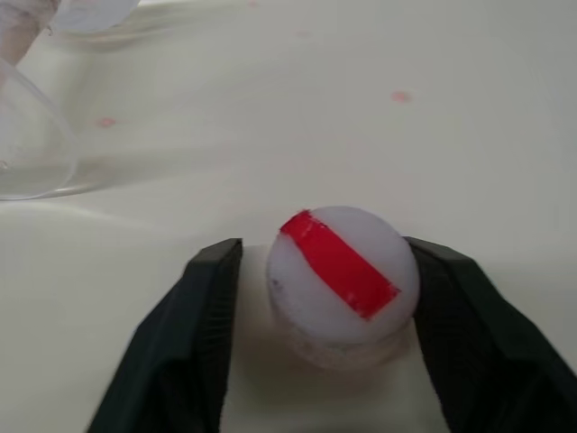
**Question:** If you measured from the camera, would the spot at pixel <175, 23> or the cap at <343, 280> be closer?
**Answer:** the cap at <343, 280>

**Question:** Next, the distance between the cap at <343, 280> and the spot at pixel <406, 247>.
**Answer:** approximately 2 cm

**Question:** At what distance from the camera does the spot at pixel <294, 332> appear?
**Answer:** approximately 8 cm

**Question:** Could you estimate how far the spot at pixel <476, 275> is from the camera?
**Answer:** approximately 7 cm

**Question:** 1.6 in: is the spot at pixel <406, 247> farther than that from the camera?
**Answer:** yes

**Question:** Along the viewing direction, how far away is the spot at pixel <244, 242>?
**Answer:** approximately 11 cm

